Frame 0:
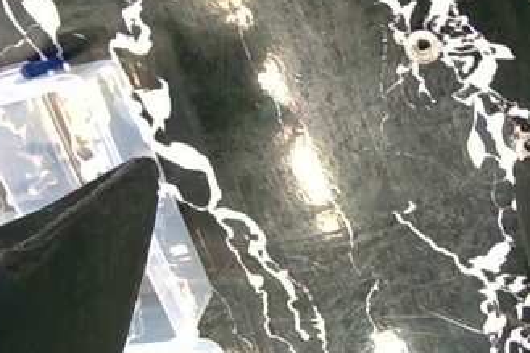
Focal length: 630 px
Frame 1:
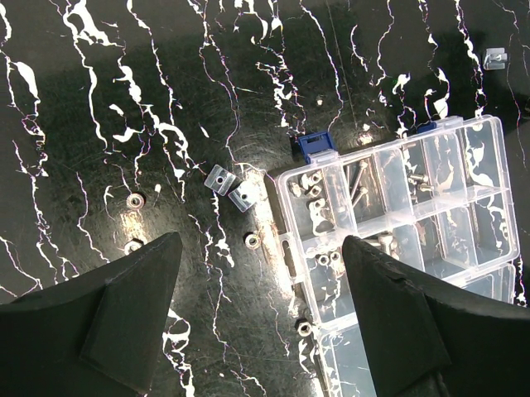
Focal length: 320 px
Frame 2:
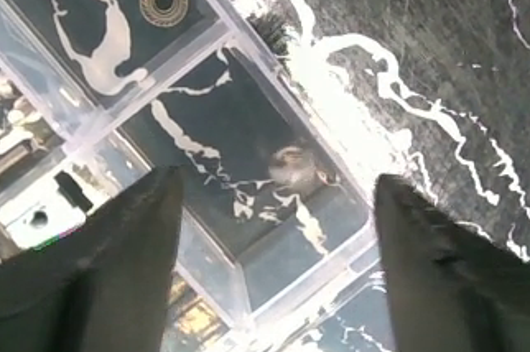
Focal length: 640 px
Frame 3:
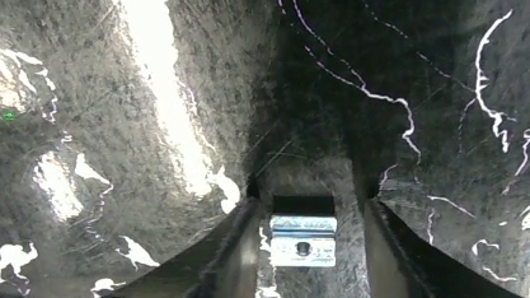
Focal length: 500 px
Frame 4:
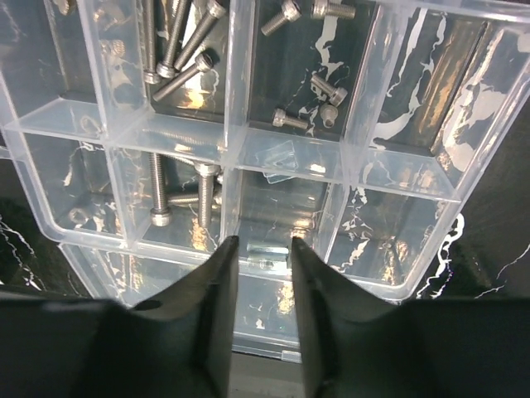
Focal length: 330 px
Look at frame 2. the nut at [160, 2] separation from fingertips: 7.0 cm.
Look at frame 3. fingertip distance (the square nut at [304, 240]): 0.9 cm.
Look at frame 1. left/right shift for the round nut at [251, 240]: Left: 1.1 cm.
